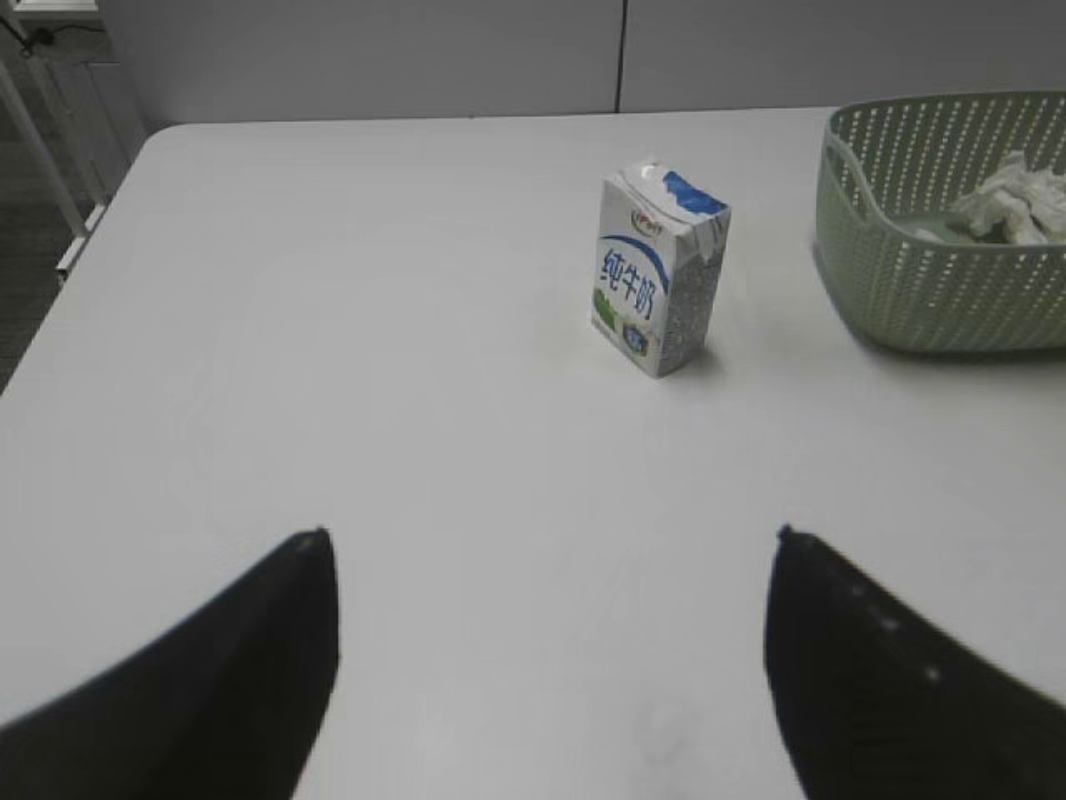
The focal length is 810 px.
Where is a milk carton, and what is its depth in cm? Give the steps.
Position in the image: (655, 269)
Edges: (640, 368), (671, 169)
Apparent size = √((671 − 640)² + (368 − 169)²) = 201 px
Physical size ≈ 11.7 cm
Distance from the camera = focal length × physical size / apparent size = 810 × 11.7 / 201 = 47.1 cm
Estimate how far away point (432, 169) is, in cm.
66.6
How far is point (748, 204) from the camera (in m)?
0.63
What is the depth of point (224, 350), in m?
0.51
